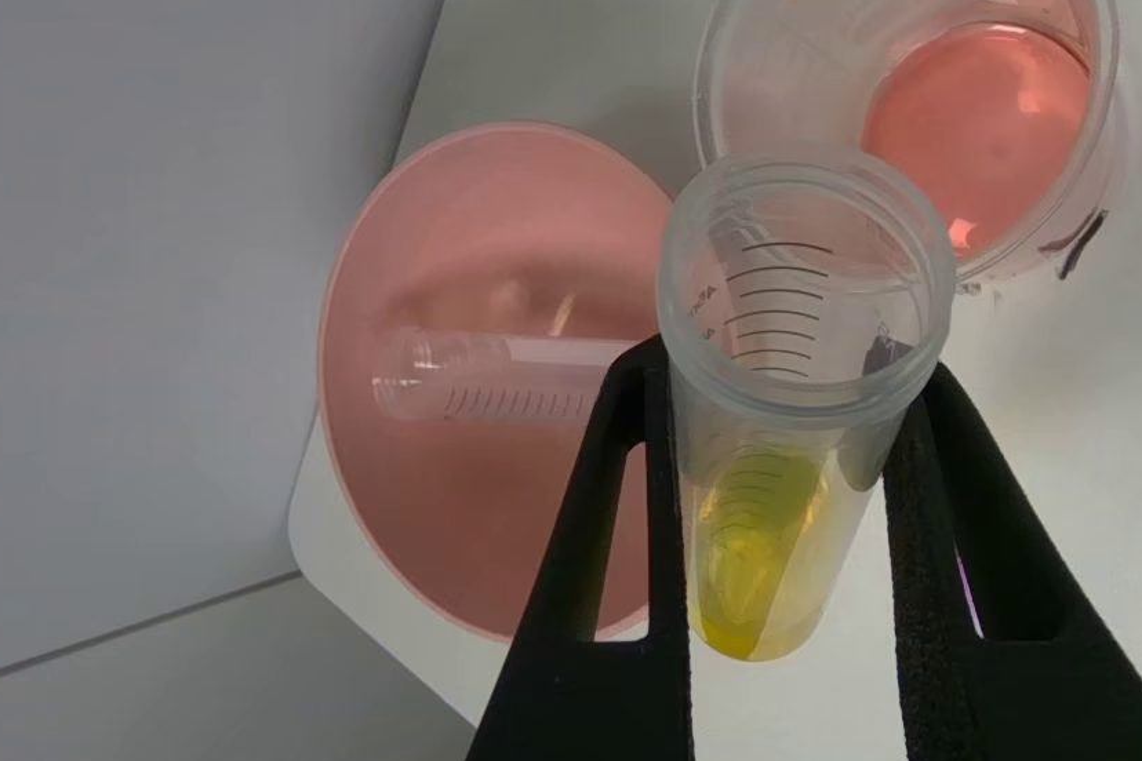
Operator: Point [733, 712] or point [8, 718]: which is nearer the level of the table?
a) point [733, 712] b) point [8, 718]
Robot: a
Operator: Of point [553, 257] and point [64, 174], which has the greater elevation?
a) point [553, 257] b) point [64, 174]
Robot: b
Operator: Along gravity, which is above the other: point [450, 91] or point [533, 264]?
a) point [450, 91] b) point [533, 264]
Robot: b
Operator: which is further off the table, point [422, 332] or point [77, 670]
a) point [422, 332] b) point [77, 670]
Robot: b
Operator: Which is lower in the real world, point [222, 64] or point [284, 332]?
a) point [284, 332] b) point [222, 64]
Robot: a
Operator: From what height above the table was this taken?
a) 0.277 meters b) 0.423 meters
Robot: a
